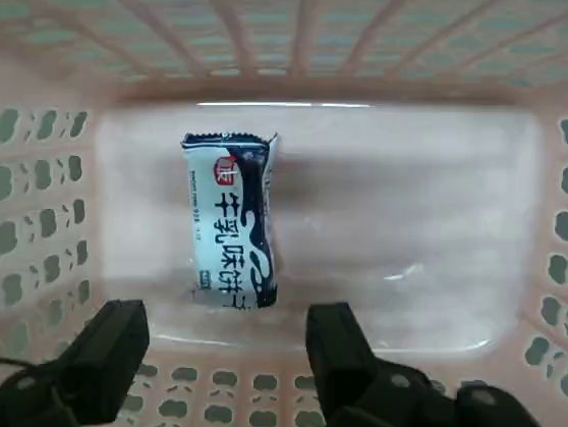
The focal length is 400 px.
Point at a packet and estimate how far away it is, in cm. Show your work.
Location: (230, 220)
Endpoints: (228, 133), (230, 305)
Size in pixels = sqrt((230 - 228)^2 + (305 - 133)^2) = 172 px
Physical size ≈ 8.8 cm
Depth = focal length * physical size / size in pixels = 400 * 8.8 / 172 = 20.5 cm
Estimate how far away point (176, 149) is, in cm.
21.3
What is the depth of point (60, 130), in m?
0.181
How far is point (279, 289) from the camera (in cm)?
22.3
